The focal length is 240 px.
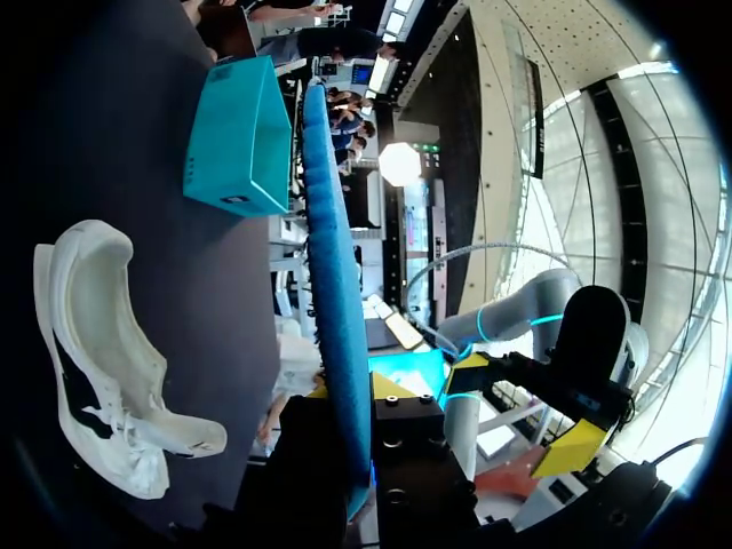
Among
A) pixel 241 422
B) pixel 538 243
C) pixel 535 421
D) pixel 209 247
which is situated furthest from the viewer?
pixel 538 243

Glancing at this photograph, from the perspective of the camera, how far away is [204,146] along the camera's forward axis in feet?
1.011

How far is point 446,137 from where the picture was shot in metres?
5.396

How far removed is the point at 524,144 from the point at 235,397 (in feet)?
19.726

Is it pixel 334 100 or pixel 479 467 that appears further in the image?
pixel 334 100

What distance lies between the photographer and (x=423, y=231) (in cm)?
638.6

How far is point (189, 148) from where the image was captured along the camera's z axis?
30.2 centimetres

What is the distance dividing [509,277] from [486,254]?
2.674 ft

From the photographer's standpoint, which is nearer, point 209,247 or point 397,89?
point 209,247

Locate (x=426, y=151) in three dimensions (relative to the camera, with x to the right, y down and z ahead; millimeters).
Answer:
(1663, -3451, 5706)

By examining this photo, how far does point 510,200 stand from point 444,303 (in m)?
3.429

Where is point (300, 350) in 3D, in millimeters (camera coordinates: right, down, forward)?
(-374, 413, 1345)

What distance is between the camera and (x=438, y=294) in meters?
6.641

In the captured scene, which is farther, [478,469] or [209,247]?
[478,469]

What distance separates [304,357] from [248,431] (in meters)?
0.822

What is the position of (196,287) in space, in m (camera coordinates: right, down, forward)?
(-0.323, 0.015, 0.385)

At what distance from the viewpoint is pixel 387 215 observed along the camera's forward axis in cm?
627.6

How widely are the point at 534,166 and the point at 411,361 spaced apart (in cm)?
487.2

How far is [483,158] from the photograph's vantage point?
439.0 cm

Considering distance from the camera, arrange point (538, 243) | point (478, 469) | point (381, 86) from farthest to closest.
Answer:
point (381, 86), point (538, 243), point (478, 469)

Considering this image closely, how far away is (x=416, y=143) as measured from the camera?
565.7 cm

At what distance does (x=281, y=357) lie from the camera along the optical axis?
1.287 metres

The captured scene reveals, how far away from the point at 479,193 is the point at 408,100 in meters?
3.325
